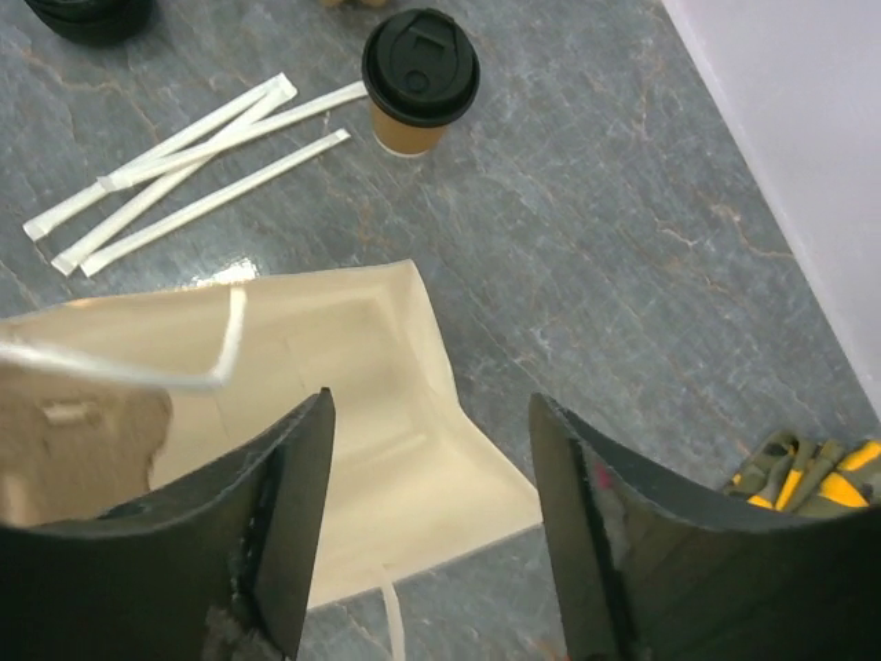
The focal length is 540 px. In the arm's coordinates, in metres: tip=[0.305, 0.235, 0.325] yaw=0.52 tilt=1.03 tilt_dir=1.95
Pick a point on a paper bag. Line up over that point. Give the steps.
Paper bag: at (375, 344)
Spot straight below the gripper: (352, 412)
Gap right in the image ≈ 0.016 m
Gap up in the image ≈ 0.053 m
Image right, in the arm's axes = (cos(yaw), sin(yaw)) = (cos(0.52), sin(0.52)) = (0.868, 0.497)
Image up, in the arm's axes = (-sin(yaw), cos(yaw)) = (-0.497, 0.868)
Move = gap right * image right + gap up * image up = 0.016 * (0.868, 0.497) + 0.053 * (-0.497, 0.868) = (-0.012, 0.054) m
New position = tip + move = (0.305, 0.235) + (-0.012, 0.054) = (0.293, 0.289) m
Length of the move = sqrt((-0.012)^2 + 0.054^2) = 0.055 m
Lined up to begin with (within 0.02 m)? 0.055 >= 0.02, so no
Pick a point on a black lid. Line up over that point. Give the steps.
Black lid: at (420, 68)
Spot straight below the gripper: (352, 412)
Gap right in the image ≈ 0.038 m
Gap up in the image ≈ 0.244 m
Image right, in the arm's axes = (cos(yaw), sin(yaw)) = (cos(0.52), sin(0.52)) = (0.868, 0.497)
Image up, in the arm's axes = (-sin(yaw), cos(yaw)) = (-0.497, 0.868)
Move = gap right * image right + gap up * image up = 0.038 * (0.868, 0.497) + 0.244 * (-0.497, 0.868) = (-0.088, 0.231) m
New position = tip + move = (0.305, 0.235) + (-0.088, 0.231) = (0.217, 0.466) m
Length of the move = sqrt((-0.088)^2 + 0.231^2) = 0.247 m
Lined up to begin with (within 0.02 m)? 0.247 >= 0.02, so no
